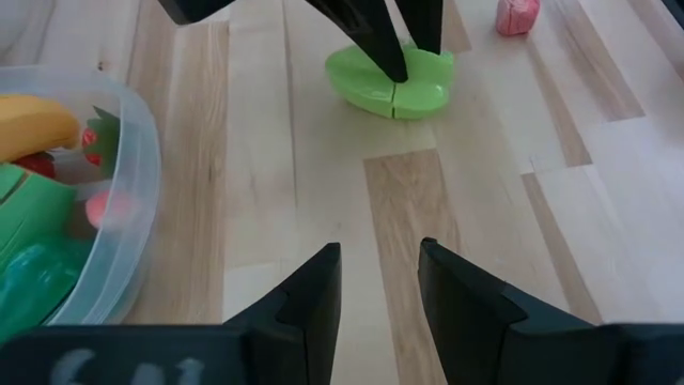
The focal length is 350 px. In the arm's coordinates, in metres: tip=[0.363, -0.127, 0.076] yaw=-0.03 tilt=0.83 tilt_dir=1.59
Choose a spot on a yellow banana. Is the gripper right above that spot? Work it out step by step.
Yellow banana: pixel (39, 124)
Where the gripper would land: (374, 304)
Offset right in the image ≈ -0.180 m
Offset up in the image ≈ 0.087 m
Image right, in the arm's axes = (cos(yaw), sin(yaw)) = (cos(-0.03), sin(-0.03)) = (1.000, -0.030)
Image up, in the arm's axes = (-sin(yaw), cos(yaw)) = (0.030, 1.000)
Move = offset right * image right + offset up * image up = -0.180 * (1.000, -0.030) + 0.087 * (0.030, 1.000) = (-0.177, 0.092) m
New position = tip + move = (0.363, -0.127) + (-0.177, 0.092) = (0.186, -0.035) m
Distance to move = sqrt((-0.177)^2 + 0.092^2) = 0.199 m
Lined up (within 0.02 m)? 0.199 >= 0.02, so no
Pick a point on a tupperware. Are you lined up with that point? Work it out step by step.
Tupperware: pixel (98, 303)
Where the gripper would land: (374, 304)
Offset right in the image ≈ -0.121 m
Offset up in the image ≈ -0.006 m
Image right, in the arm's axes = (cos(yaw), sin(yaw)) = (cos(-0.03), sin(-0.03)) = (1.000, -0.030)
Image up, in the arm's axes = (-sin(yaw), cos(yaw)) = (0.030, 1.000)
Move = offset right * image right + offset up * image up = -0.121 * (1.000, -0.030) + (-0.006) * (0.030, 1.000) = (-0.121, -0.002) m
New position = tip + move = (0.363, -0.127) + (-0.121, -0.002) = (0.242, -0.129) m
Distance to move = sqrt((-0.121)^2 + (-0.002)^2) = 0.121 m
Lined up (within 0.02 m)? 0.121 >= 0.02, so no
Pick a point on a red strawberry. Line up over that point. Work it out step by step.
Red strawberry: pixel (89, 139)
Where the gripper would land: (374, 304)
Offset right in the image ≈ -0.159 m
Offset up in the image ≈ 0.084 m
Image right, in the arm's axes = (cos(yaw), sin(yaw)) = (cos(-0.03), sin(-0.03)) = (1.000, -0.030)
Image up, in the arm's axes = (-sin(yaw), cos(yaw)) = (0.030, 1.000)
Move = offset right * image right + offset up * image up = -0.159 * (1.000, -0.030) + 0.084 * (0.030, 1.000) = (-0.156, 0.089) m
New position = tip + move = (0.363, -0.127) + (-0.156, 0.089) = (0.207, -0.038) m
Distance to move = sqrt((-0.156)^2 + 0.089^2) = 0.180 m
Lined up to begin with (within 0.02 m)? 0.180 >= 0.02, so no
